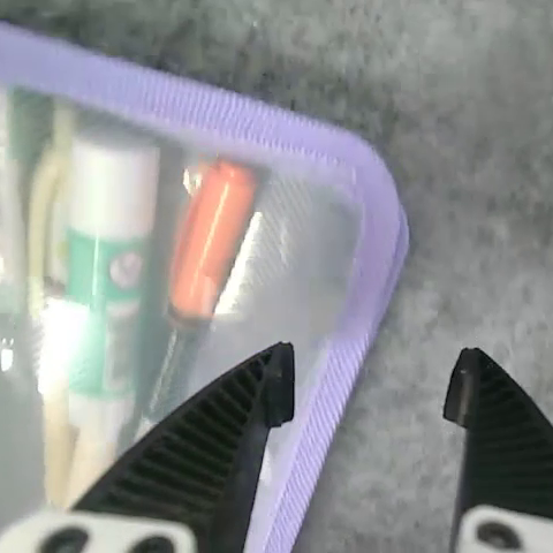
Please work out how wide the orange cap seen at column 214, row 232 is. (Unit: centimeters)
The orange cap seen at column 214, row 232: about 1.7 cm.

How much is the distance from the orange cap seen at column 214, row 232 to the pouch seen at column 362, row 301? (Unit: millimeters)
Estimated: 48 mm.

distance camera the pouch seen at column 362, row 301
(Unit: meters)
The depth is 0.158 m.

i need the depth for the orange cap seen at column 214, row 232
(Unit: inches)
The depth is 5.8 in.

